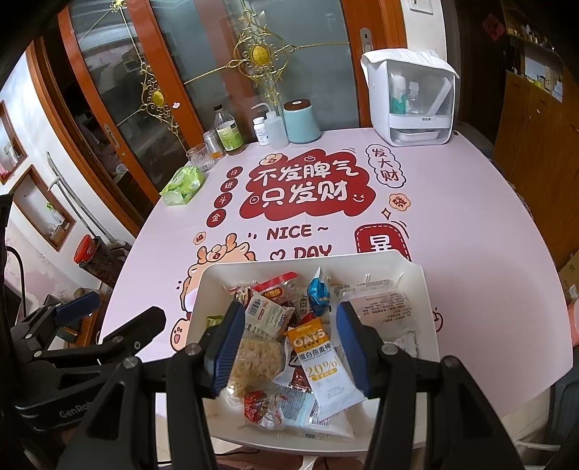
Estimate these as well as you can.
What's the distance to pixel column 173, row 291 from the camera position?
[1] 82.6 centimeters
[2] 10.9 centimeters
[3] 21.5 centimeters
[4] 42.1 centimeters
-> 4
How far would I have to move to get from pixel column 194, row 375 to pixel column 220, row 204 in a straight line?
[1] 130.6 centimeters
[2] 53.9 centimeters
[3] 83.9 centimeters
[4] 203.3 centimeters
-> 2
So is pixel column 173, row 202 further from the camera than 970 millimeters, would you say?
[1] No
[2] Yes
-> 1
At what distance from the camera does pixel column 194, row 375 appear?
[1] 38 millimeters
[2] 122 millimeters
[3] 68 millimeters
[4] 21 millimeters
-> 3
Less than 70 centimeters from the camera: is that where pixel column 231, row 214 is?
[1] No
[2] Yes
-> 2
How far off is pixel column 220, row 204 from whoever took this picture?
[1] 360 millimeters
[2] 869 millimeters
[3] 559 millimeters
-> 3
